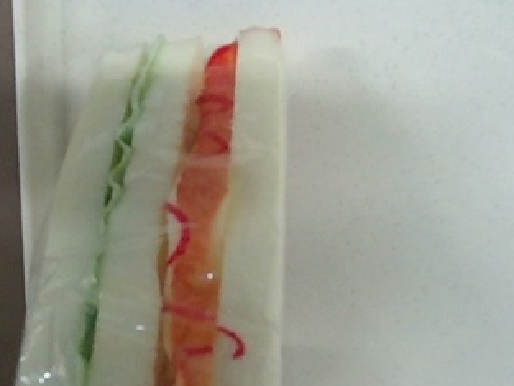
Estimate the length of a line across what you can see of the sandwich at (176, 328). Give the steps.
Physical size ≈ 5.4 cm
Edges: (26, 325), (280, 331)
Size in pixels = √((280 - 26)² + (331 - 325)²) = 254 px
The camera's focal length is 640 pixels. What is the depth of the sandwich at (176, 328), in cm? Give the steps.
Distance = focal length · physical size / size in pixels = 640 · 5.4 / 254 = 13.6 cm
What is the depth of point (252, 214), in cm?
14.5
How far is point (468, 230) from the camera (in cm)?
19.9
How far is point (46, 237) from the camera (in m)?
0.147
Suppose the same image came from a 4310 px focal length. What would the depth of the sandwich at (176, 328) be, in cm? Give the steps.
Distance = focal length · physical size / size in pixels = 4310 · 5.4 / 254 = 91.6 cm
